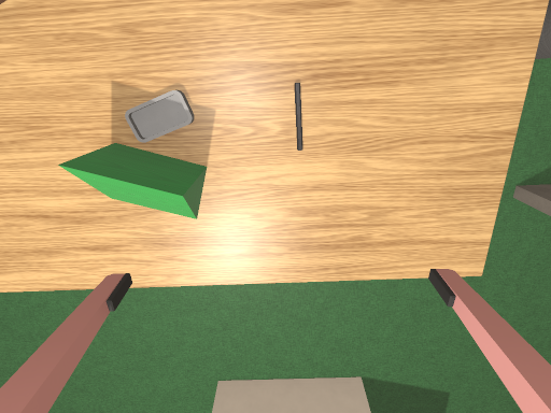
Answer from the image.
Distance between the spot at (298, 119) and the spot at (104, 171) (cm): 23.0
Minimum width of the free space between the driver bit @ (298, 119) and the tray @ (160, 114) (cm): 13.0
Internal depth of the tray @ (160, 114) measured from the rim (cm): 0.8
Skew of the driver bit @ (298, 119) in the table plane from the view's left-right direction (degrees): 86
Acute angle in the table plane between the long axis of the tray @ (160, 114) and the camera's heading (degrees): 67
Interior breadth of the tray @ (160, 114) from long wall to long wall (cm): 3.4
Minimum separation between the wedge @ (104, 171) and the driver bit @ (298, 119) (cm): 12.5
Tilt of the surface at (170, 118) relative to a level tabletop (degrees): 0
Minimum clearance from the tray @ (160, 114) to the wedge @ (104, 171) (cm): 1.3
